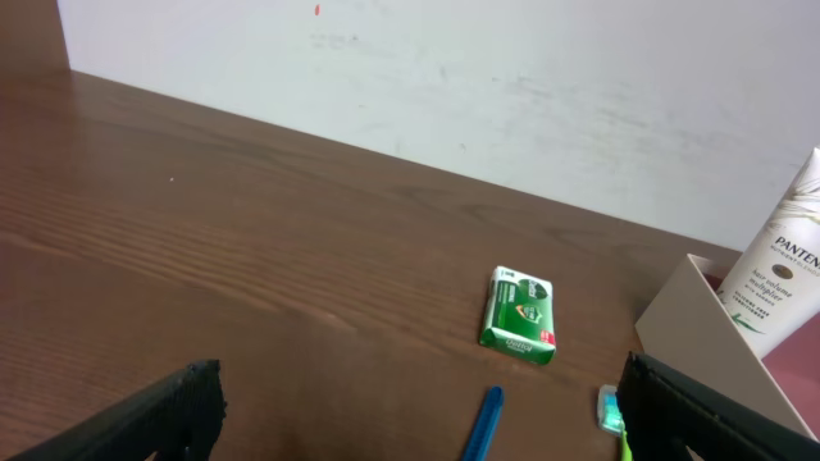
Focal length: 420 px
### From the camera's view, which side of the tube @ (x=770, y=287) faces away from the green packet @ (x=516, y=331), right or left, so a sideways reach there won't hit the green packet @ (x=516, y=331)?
right

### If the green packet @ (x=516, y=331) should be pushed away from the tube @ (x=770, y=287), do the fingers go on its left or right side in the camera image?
right

